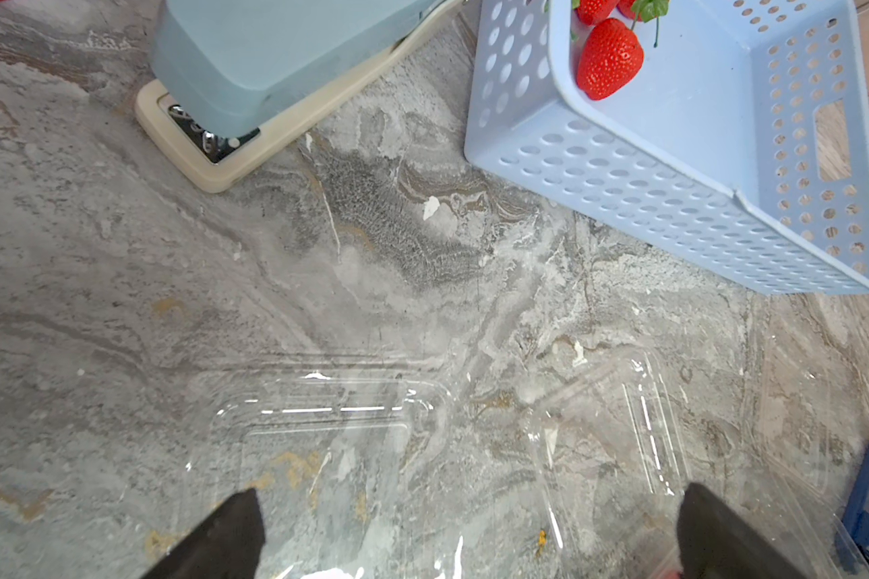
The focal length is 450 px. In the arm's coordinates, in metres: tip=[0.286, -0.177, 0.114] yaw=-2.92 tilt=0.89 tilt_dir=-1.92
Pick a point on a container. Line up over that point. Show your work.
Container: at (715, 143)
Spot straight below the gripper: (325, 442)
Error right in the picture: about 0.307 m
Error up in the picture: about 0.196 m
Picture right, in the arm's axes = (cos(yaw), sin(yaw)) = (cos(-2.92), sin(-2.92)) = (-0.976, -0.220)
Picture up, in the arm's axes = (-sin(yaw), cos(yaw)) = (0.220, -0.976)
Move = error right * picture right + error up * picture up = 0.307 * (-0.976, -0.220) + 0.196 * (0.220, -0.976) = (-0.257, -0.259) m
New position = tip + move = (0.286, -0.177) + (-0.257, -0.259) = (0.029, -0.436) m
Distance to move = sqrt((-0.257)^2 + (-0.259)^2) = 0.365 m
Lined up before the move (within 0.02 m)? 0.365 >= 0.02, so no
